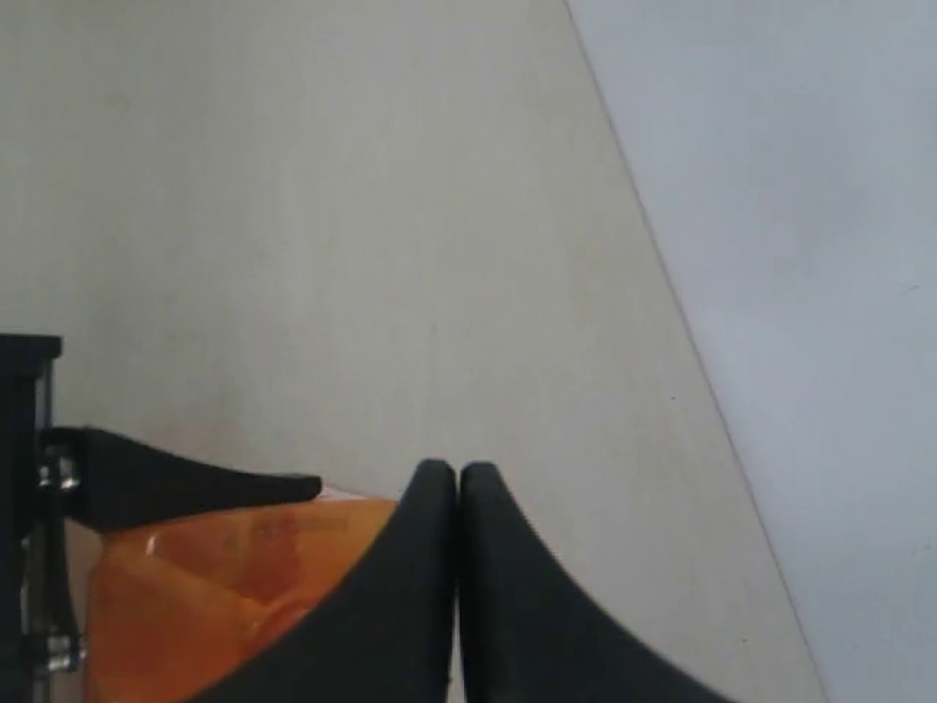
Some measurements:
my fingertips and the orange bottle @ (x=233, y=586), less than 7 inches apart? Yes.
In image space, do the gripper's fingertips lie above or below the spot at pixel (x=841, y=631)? Above.
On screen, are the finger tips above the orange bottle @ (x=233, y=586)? Yes.
